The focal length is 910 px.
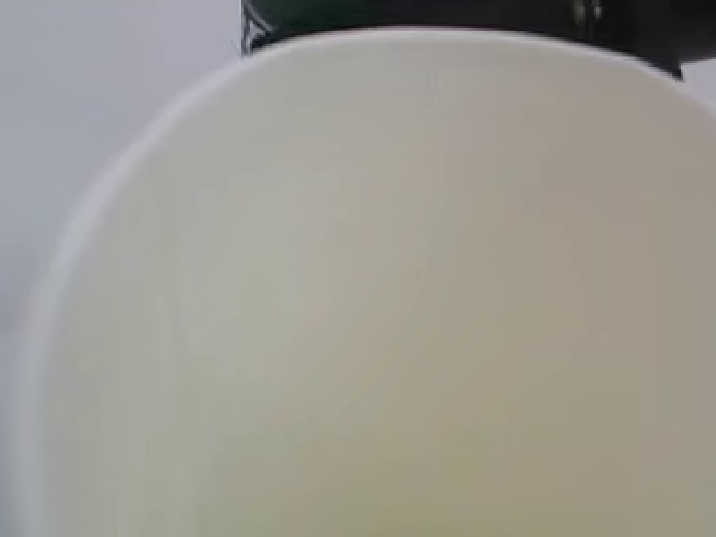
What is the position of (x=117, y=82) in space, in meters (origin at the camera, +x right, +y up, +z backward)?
(-0.096, 0.075, -0.369)

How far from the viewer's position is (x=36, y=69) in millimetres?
367

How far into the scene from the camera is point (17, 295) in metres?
0.260

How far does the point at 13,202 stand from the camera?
29.4 centimetres

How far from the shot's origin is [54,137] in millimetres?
329

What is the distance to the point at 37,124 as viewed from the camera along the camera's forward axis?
33.4 cm

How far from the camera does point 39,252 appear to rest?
0.276 m

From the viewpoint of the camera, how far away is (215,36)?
423 mm

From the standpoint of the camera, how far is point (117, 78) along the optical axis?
372 mm

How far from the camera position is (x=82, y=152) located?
324 mm
